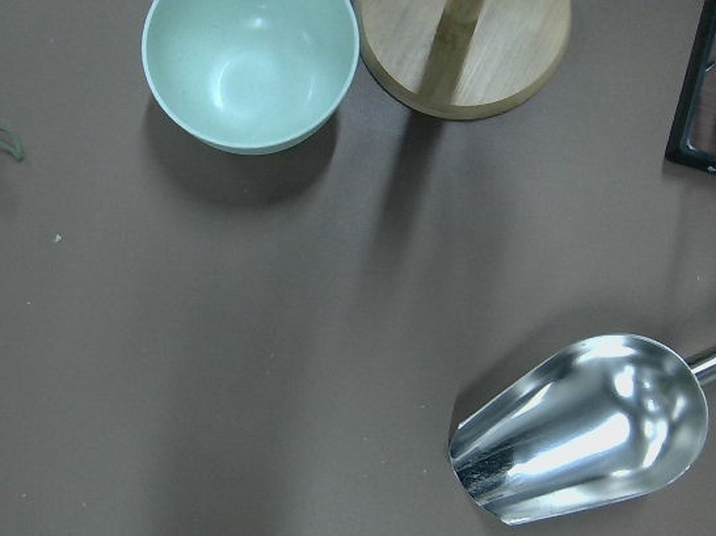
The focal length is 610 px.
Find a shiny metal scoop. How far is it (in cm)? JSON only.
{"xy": [603, 425], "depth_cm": 37.7}
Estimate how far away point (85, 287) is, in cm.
41.7
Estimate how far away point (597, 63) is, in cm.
42.2
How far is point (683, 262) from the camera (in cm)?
40.6
